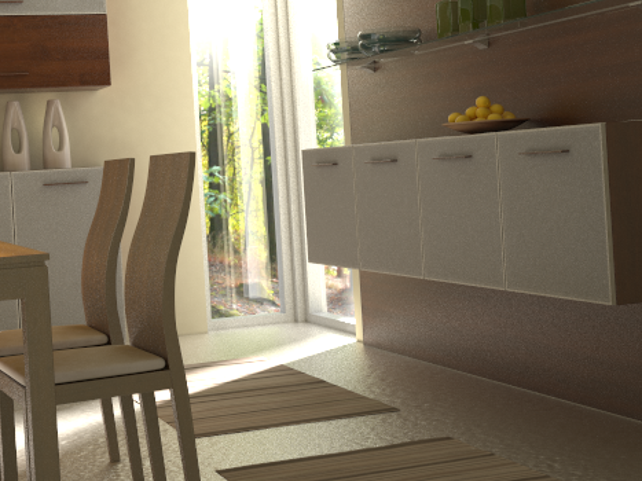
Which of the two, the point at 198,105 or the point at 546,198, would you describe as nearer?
the point at 546,198

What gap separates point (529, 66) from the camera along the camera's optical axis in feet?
15.7

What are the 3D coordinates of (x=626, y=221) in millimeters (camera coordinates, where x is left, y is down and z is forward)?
(-948, -61, 3873)

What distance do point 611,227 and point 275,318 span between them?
385 cm

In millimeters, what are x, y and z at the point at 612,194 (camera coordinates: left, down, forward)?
(-903, -146, 3852)

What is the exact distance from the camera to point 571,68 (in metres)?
4.53

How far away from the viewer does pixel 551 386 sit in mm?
4839

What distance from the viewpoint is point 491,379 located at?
17.3 feet

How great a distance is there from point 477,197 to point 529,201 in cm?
35

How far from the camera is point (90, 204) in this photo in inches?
259

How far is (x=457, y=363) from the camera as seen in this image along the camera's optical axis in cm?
552

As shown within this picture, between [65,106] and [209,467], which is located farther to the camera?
[65,106]

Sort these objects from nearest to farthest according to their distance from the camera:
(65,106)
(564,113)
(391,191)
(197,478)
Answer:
(197,478), (564,113), (391,191), (65,106)

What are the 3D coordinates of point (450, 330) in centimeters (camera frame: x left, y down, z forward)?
(-58, 40, 555)

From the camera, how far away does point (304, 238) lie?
743 centimetres

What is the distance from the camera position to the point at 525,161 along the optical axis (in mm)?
4235

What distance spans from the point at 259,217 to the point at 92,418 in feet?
9.05

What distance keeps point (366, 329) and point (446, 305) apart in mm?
891

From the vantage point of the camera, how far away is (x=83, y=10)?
256 inches

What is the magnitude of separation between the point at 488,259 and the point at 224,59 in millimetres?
3257

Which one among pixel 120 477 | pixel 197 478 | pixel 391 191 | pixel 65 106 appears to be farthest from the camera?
pixel 65 106

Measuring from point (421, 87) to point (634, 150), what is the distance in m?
1.85
